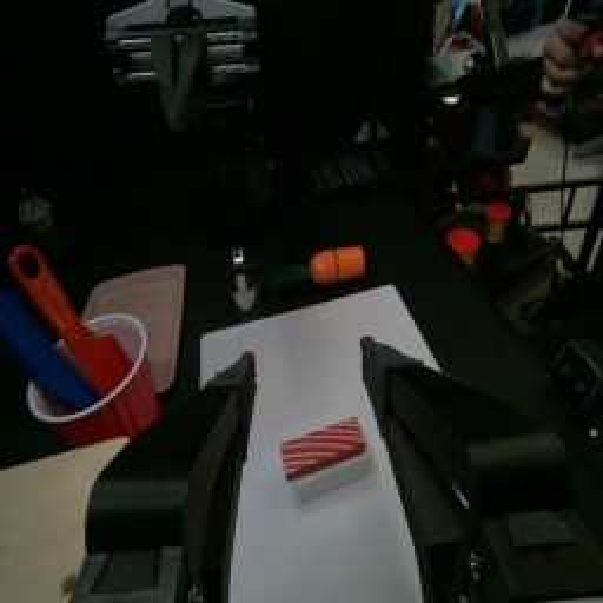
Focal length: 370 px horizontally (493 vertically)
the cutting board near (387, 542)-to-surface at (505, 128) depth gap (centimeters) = 35.4
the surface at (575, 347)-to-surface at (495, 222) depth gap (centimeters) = 42.0
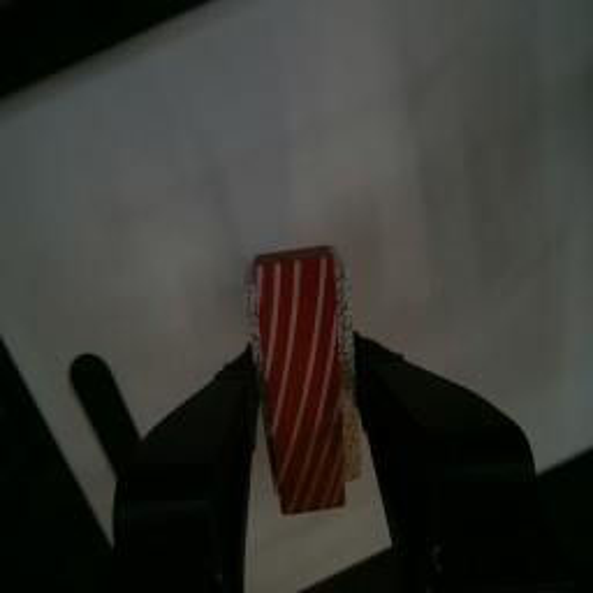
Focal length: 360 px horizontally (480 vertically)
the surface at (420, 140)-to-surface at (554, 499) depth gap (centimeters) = 8.2
